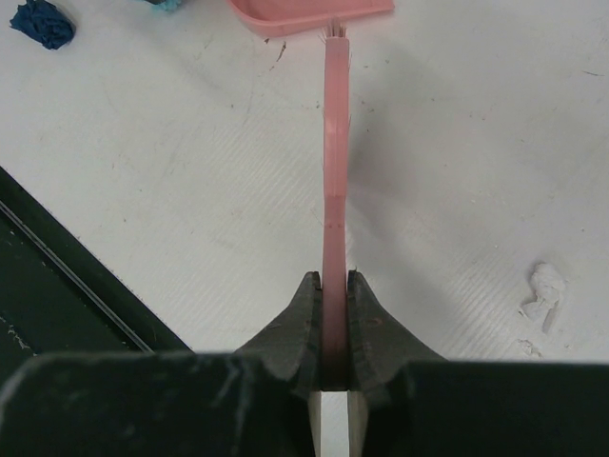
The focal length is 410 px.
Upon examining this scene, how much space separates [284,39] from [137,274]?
22.8 cm

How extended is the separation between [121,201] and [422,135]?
25.5cm

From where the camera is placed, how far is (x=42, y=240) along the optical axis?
0.388 meters

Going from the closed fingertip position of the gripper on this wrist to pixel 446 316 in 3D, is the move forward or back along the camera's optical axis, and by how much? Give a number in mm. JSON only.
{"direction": "forward", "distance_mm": 135}

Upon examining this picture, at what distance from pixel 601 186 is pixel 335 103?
21.7 centimetres

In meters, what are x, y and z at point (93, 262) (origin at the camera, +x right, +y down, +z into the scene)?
(-0.180, 0.029, 0.369)

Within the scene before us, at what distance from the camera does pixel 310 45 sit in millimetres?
330

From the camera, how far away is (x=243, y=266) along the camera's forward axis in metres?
0.329

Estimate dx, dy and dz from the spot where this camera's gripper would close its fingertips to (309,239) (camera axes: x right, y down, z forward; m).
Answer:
(-0.007, -0.011, 0.167)

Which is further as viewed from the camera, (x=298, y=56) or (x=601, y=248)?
(x=298, y=56)

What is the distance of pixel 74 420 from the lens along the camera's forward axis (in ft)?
0.108

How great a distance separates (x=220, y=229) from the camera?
1.104 ft

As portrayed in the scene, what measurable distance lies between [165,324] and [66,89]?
232mm

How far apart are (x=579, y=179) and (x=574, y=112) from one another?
4.7 centimetres

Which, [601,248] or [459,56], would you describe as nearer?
[601,248]

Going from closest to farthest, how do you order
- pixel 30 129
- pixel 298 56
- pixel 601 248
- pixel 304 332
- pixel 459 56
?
pixel 304 332 < pixel 601 248 < pixel 459 56 < pixel 298 56 < pixel 30 129

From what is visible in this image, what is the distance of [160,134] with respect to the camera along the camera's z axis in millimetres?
359

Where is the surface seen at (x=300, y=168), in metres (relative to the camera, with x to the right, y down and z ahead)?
(-0.003, -0.046, 0.323)

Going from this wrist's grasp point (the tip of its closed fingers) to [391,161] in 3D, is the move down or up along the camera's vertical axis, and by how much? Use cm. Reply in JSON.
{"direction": "up", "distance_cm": 6.9}

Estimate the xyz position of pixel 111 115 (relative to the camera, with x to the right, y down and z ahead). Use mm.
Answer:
(-167, -98, 374)

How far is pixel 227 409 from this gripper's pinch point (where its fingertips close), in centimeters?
11.2

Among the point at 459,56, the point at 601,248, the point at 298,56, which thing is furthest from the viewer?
the point at 298,56

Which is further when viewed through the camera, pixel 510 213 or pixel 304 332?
pixel 510 213

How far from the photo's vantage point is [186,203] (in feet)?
1.138

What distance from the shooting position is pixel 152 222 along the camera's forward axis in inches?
13.93

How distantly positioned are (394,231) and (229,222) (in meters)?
0.131

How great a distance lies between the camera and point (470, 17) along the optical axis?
0.296m
